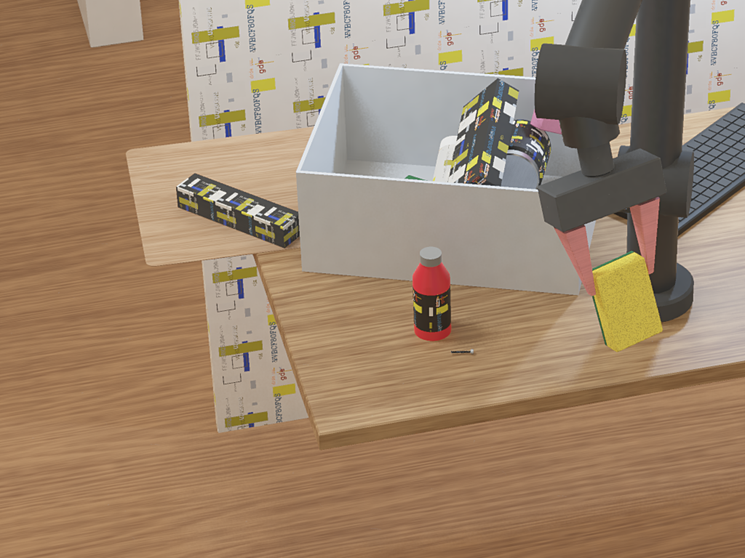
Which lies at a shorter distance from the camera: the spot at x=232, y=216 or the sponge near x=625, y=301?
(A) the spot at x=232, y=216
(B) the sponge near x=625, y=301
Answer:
B
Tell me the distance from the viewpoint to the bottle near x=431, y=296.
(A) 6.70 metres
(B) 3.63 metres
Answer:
B
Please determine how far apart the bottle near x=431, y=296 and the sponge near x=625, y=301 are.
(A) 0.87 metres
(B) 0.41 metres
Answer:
B
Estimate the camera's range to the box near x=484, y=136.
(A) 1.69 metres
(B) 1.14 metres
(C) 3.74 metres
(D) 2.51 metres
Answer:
C
